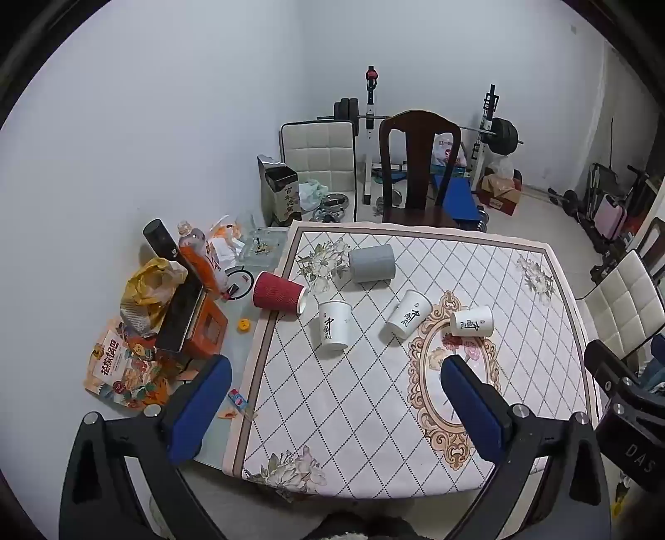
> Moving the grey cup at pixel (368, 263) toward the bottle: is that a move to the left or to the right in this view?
left
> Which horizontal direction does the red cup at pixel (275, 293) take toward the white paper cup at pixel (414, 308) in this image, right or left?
right
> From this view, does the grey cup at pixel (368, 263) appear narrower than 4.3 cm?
no
